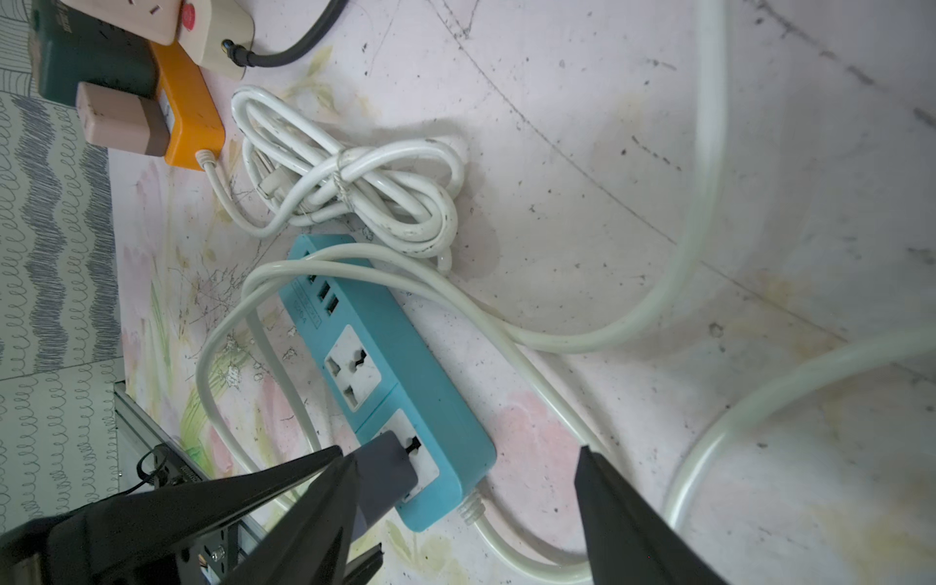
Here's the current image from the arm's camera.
Query: xyz of the blue power strip relative to the camera, in centimetres, axes x right, y down, z forward.
Result: (-4.6, 3.3, 16.7)
Query: Please provide the x, y, z coordinates, in centimetres, of the beige cube plug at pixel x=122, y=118 in a frame centered at the closed fingertips of the gripper and aligned with the camera (x right, y down, z forward).
Result: (-26.4, -17.1, 15.7)
